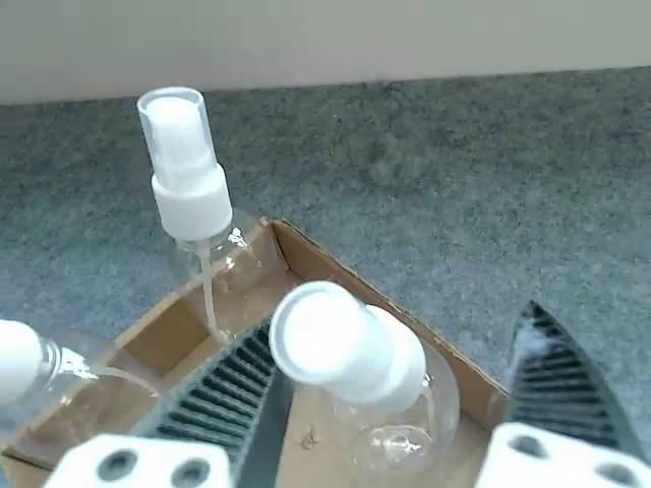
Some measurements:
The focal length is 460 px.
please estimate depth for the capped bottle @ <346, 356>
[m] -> I'd estimate 0.080 metres.
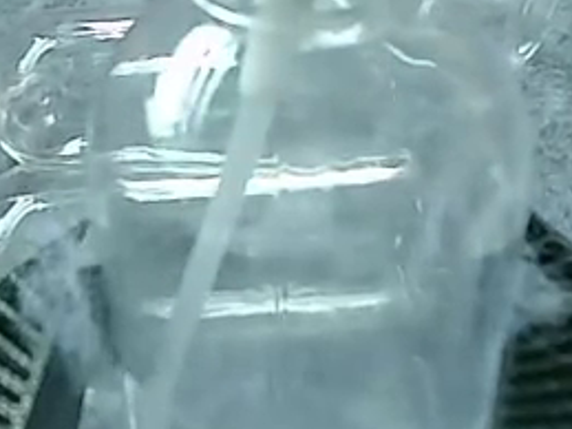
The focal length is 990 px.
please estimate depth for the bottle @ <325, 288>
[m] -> I'd estimate 0.115 metres.
